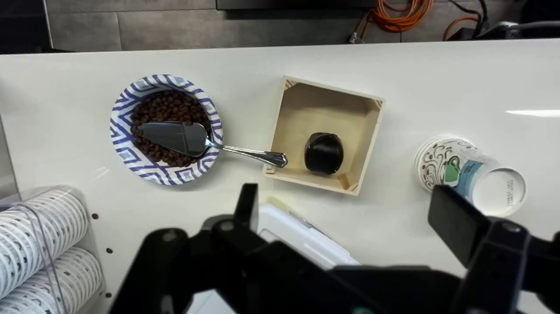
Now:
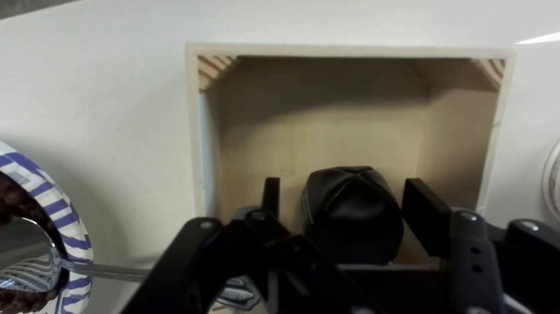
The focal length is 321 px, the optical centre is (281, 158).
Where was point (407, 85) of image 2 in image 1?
[358, 106]
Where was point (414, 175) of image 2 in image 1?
[356, 146]
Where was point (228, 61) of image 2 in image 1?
[295, 83]
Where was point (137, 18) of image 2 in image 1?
[260, 59]
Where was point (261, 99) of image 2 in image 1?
[298, 99]
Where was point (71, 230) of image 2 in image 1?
[219, 131]
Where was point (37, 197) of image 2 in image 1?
[211, 116]
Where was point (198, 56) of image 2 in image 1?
[286, 79]
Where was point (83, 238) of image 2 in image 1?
[221, 135]
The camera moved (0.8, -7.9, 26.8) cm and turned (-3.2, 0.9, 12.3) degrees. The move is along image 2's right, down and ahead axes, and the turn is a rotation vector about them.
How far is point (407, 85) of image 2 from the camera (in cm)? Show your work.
Match in image 1: (358, 106)
Lens distortion: small
With the camera's turn undone = (358, 106) rotated by (3.2, -0.9, -12.3) degrees = (339, 73)
Disparity in x = 339 - 407 = -68 px
Pixels from centre = 339 - 281 = 58 px
Depth = (focal length * move right - pixels from centre * move ahead) / disparity = (321 * 0.8 - 58 * 26.8) / (-68) = (256.8 - 1554.4) / (-68) = -1297.6 / (-68) = 19.1 cm
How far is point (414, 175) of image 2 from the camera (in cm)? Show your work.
Match in image 1: (356, 146)
Lens distortion: small
With the camera's turn undone = (356, 146) rotated by (3.2, -0.9, -12.3) degrees = (345, 113)
Disparity in x = 345 - 414 = -69 px
Pixels from centre = 345 - 281 = 64 px
Depth = (focal length * move right - pixels from centre * move ahead) / disparity = (321 * 0.8 - 64 * 26.8) / (-69) = (256.8 - 1715.2) / (-69) = -1458.4 / (-69) = 21.1 cm
